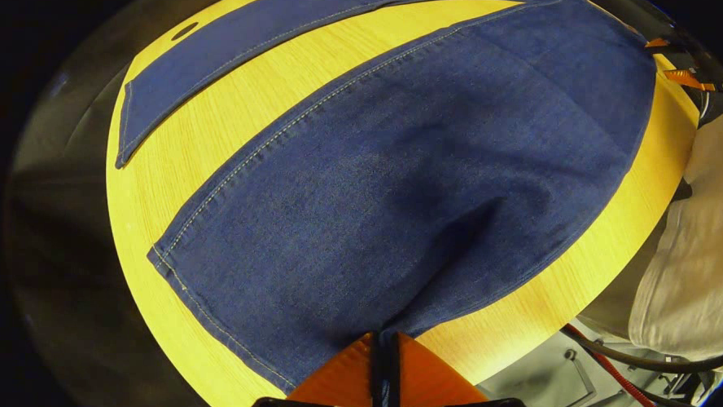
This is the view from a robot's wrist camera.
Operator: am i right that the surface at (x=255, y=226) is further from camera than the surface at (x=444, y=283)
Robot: Yes.
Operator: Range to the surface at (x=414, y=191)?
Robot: 5.4 inches.
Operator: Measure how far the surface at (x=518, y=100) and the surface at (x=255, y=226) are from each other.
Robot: 7.4 inches.
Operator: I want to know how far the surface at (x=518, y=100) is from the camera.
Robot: 5.4 inches.
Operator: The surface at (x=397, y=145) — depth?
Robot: 5.7 inches.
